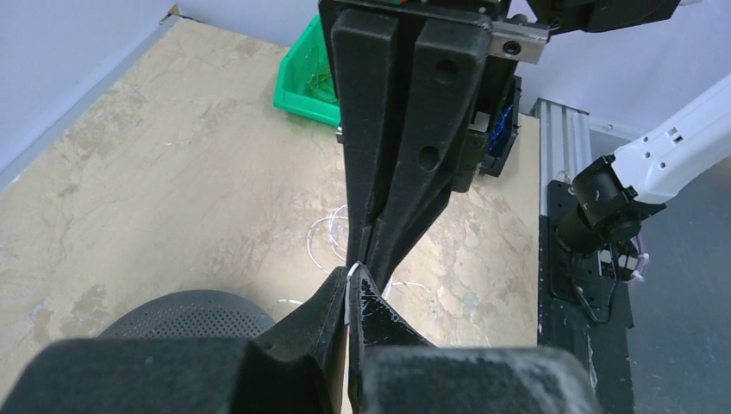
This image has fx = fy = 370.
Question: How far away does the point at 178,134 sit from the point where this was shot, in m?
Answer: 0.552 meters

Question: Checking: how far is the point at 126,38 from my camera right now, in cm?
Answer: 63.3 centimeters

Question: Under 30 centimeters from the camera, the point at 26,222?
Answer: no

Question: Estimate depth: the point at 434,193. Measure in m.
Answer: 0.168 meters

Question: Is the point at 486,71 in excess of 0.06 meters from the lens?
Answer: yes

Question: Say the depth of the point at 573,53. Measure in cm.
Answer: 61.3 centimeters

